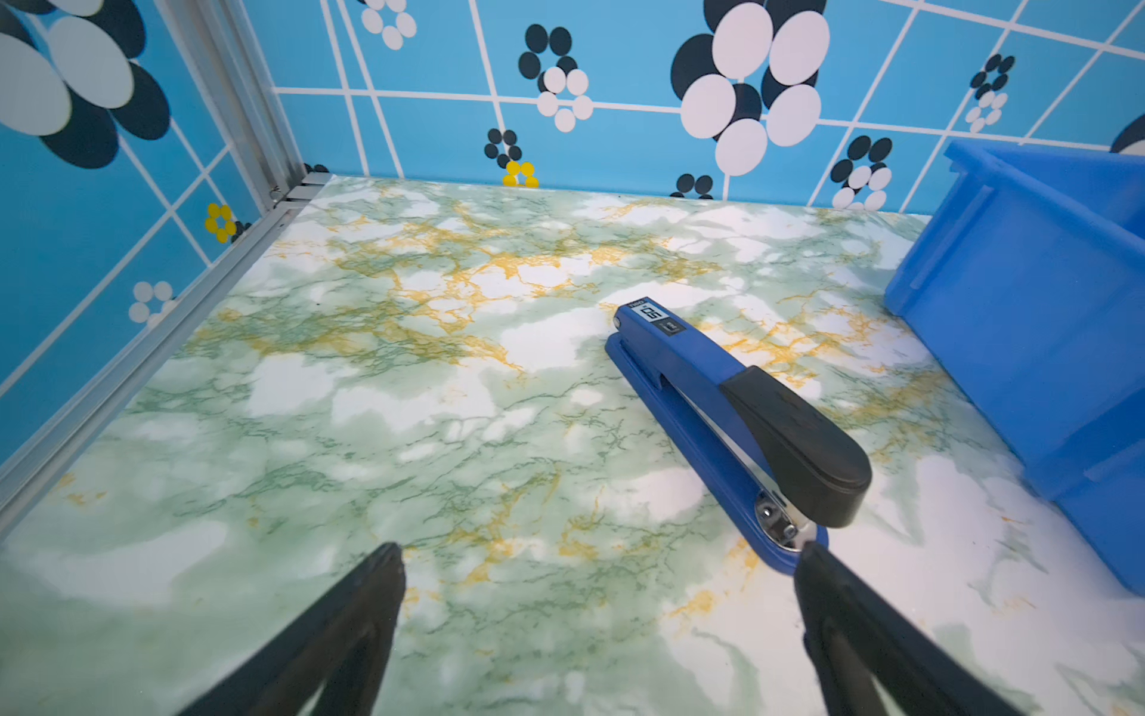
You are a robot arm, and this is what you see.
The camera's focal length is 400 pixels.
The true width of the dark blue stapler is 6.0 centimetres.
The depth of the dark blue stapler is 16.3 centimetres.
